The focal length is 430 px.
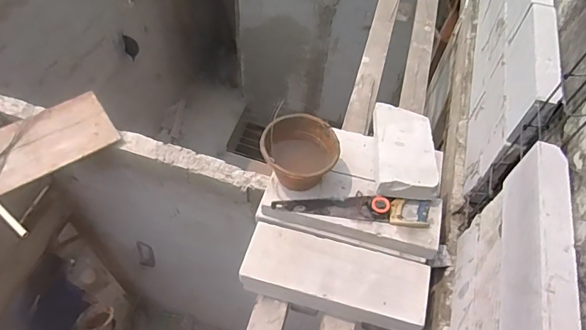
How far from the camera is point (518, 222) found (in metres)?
1.089

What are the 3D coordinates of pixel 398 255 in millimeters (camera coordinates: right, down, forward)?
(357, 306, 1460)

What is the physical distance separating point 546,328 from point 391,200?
0.686 m

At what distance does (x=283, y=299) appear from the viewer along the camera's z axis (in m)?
1.519

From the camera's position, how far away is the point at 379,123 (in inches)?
64.24

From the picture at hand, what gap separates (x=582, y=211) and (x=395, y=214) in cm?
58.8

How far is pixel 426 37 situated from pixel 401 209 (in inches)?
53.12

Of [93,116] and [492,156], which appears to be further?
[93,116]

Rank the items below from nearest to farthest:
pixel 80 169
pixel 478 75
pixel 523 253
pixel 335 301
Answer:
pixel 523 253, pixel 335 301, pixel 478 75, pixel 80 169

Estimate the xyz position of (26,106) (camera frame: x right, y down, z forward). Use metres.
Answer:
(-1.308, -0.287, 2.168)

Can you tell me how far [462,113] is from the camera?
2.019 meters

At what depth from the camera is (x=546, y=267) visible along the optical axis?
2.998 ft

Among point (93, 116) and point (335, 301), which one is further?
point (93, 116)

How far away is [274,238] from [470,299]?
656 millimetres

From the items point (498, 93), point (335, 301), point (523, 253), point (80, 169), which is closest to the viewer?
point (523, 253)

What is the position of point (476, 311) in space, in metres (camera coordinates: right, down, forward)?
(0.525, 0.418, 1.234)

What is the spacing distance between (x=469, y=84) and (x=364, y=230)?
1093mm

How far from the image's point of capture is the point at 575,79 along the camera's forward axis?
118.2 cm

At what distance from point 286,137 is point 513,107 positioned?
0.751m

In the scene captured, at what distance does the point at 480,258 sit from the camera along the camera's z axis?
1322 millimetres

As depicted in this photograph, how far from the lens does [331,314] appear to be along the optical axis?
1470mm

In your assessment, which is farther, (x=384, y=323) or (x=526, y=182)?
(x=384, y=323)

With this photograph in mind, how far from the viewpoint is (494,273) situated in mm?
1172
